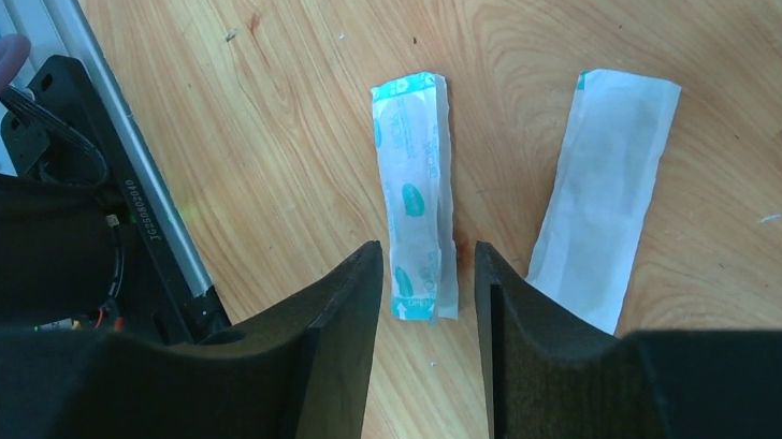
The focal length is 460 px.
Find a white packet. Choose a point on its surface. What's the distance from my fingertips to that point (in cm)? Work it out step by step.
Where the fingertips would meet: at (427, 253), depth ≈ 14.9 cm
White packet: at (410, 108), depth ≈ 16.3 cm
Forward = object depth − fingertip depth = 16.3 − 14.9 = 1.4 cm
Right of the fingertips ≈ -0.6 cm
Down from the fingertips ≈ -4.9 cm
Distance = √(forward² + right² + down²) = √(1.4² + (-0.6)² + (-4.9)²) = 5.1 cm
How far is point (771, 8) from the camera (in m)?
0.127
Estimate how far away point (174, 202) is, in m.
0.222
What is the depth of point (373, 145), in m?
0.178
